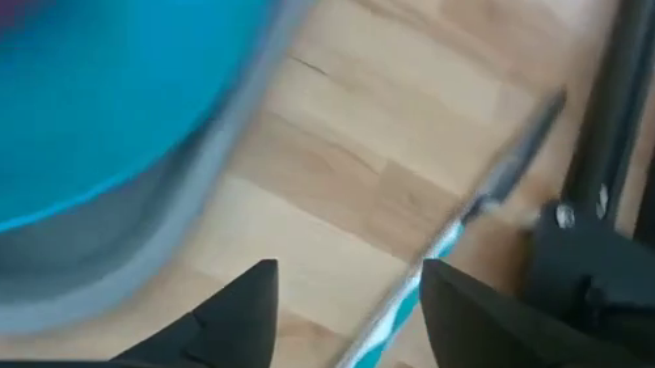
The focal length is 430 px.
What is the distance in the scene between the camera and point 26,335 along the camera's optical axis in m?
0.16

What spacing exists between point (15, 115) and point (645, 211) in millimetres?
323

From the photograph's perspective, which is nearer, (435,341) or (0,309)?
(435,341)

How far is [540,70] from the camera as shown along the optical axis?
250 mm

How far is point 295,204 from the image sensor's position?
19.7cm

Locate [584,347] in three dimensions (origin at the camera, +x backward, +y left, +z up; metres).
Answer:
(-0.063, -0.038, -0.024)

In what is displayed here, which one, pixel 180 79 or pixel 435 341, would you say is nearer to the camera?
pixel 435 341

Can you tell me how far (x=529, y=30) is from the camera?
25.3 cm

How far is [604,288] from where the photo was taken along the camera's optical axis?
210mm

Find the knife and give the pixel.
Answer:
(439, 252)

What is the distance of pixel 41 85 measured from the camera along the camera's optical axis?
0.17 metres

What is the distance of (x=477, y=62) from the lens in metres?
0.24

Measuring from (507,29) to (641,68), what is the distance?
0.09m

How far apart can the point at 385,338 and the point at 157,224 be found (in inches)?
4.55

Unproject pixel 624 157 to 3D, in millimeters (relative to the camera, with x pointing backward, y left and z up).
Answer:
(-240, -163, 14)

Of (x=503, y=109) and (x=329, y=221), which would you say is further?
(x=503, y=109)

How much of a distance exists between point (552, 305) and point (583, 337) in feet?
0.50

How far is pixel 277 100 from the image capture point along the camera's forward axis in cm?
20.2
